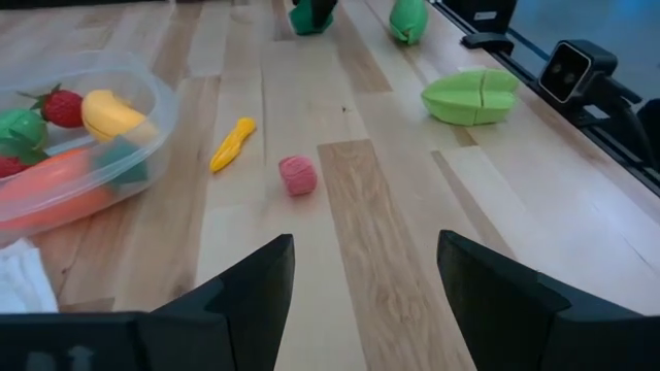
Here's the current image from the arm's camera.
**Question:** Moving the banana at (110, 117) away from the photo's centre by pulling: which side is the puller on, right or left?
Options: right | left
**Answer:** left

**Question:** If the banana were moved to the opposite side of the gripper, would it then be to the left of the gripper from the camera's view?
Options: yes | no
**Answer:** no

